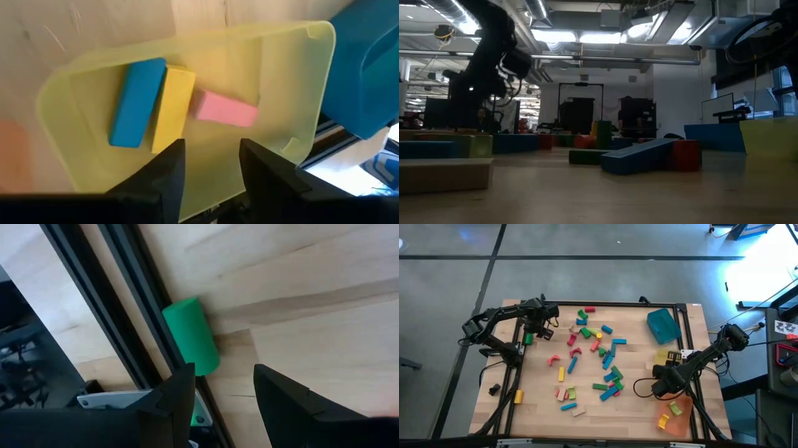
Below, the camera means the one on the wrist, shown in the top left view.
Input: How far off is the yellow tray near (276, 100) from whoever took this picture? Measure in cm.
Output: Around 22.5 cm.
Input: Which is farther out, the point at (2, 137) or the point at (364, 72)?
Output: The point at (364, 72).
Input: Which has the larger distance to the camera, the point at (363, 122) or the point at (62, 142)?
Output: The point at (363, 122).
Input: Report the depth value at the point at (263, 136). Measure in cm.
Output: Around 24.3 cm.
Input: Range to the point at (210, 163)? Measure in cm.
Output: Around 24.1 cm.
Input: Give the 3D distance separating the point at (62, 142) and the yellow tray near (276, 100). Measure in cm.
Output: Around 19.6 cm.
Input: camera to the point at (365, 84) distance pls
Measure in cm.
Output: Around 29.5 cm.
